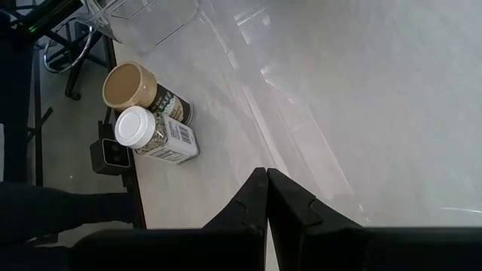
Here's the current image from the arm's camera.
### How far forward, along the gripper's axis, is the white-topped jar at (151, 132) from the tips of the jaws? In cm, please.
Approximately 14.7 cm.

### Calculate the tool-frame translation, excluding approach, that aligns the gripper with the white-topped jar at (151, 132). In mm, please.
Left 108 mm, down 31 mm.

